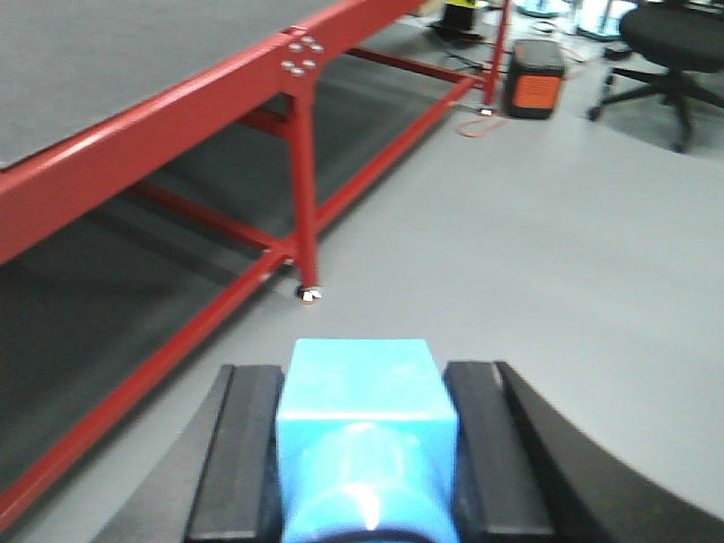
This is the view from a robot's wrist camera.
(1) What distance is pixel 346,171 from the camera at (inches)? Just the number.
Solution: 85.5
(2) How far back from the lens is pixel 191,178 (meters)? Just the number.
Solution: 2.111
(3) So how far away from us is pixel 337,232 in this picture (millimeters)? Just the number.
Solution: 1888
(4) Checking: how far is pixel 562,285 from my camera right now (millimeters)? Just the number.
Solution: 1726
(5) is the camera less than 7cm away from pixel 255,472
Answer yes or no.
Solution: no
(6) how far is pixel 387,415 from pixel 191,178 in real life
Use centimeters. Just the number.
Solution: 212.7
